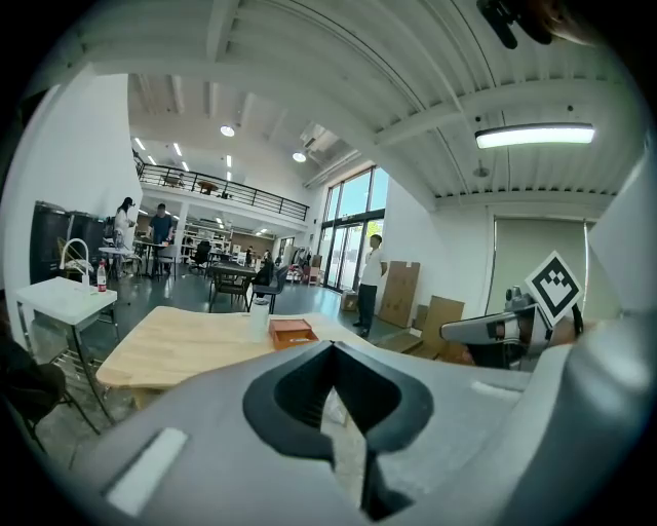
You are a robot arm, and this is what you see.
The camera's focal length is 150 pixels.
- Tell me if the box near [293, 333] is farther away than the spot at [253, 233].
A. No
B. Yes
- A. No
